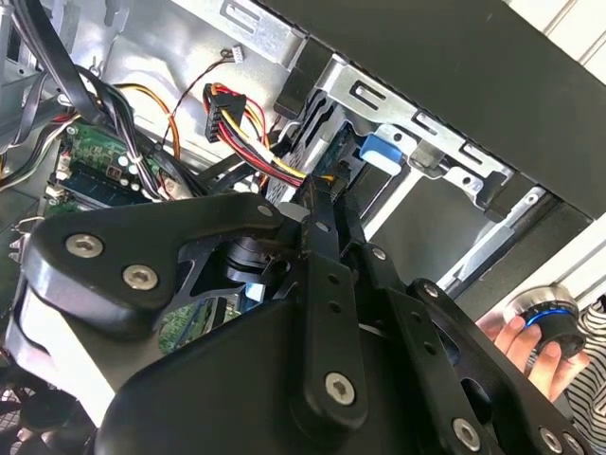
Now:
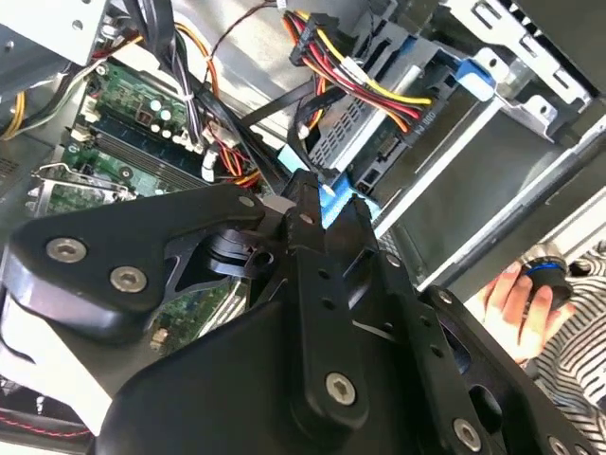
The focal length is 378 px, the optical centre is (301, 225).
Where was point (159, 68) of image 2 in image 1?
hidden
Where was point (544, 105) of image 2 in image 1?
[467, 176]
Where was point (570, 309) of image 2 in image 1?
[584, 360]
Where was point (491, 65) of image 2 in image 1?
[397, 139]
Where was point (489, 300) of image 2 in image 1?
hidden
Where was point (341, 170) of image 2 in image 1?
hidden
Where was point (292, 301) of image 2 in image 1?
on the gripper
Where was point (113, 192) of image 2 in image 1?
hidden
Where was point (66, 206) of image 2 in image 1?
hidden
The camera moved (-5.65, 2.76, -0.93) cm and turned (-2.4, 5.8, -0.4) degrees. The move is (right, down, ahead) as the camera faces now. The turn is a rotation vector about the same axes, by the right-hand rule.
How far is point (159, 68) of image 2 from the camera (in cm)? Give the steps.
Match in image 1: hidden, so can't triangulate
Estimated depth ≈ 28.2 cm
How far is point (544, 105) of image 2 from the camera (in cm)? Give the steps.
Match in image 1: (467, 176)
Lens distortion: small
With the camera's turn undone = (467, 176) rotated by (2.4, -5.8, 0.4) degrees = (424, 163)
Shift in x = 424 − 544 = -120 px
Pixels from centre = 424 − 301 = 123 px
Depth = (focal length × move right − pixels from centre × move ahead) / shift = (378 × (-5.65) − 123 × (-0.93)) / (-120) = (-2135.7 − (-114.39)) / (-120) = -2021.31 / (-120) = 16.8 cm
